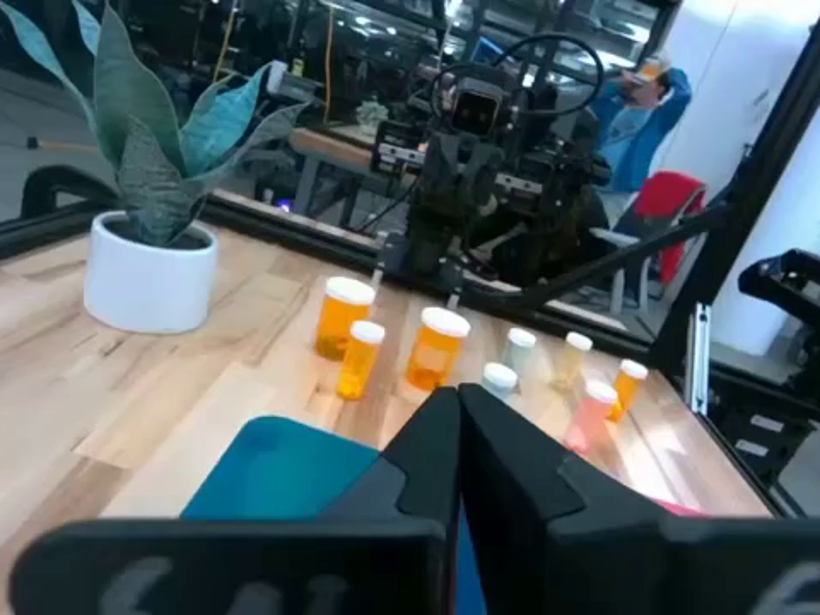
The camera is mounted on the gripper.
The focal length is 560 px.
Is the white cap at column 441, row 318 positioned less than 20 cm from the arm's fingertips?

no

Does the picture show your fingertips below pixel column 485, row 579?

no

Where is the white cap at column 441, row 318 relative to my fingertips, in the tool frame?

2.3 cm to the right / 12.1 cm down / 37.5 cm forward

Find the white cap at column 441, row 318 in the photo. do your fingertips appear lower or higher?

lower

